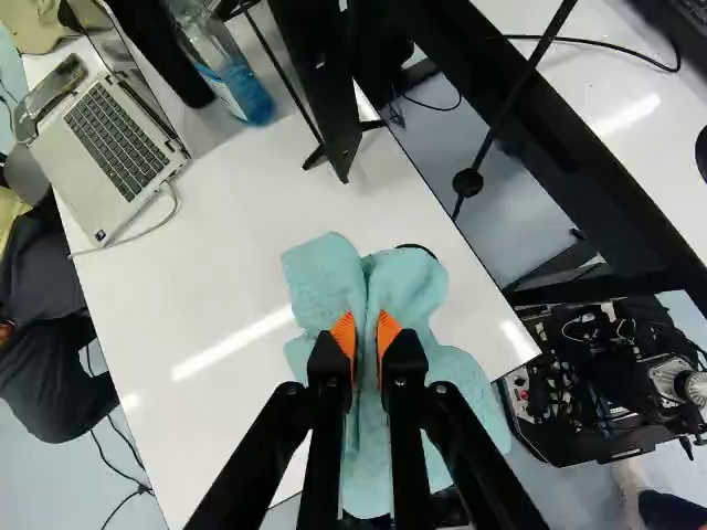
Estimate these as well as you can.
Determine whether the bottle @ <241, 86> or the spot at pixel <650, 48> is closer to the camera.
the spot at pixel <650, 48>

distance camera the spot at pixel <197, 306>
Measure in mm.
423 mm

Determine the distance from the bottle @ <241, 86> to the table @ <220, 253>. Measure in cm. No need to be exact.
26 cm

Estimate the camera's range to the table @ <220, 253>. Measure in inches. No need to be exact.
17 in

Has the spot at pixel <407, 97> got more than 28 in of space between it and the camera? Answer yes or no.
yes

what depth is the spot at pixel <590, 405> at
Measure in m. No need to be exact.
0.87 m

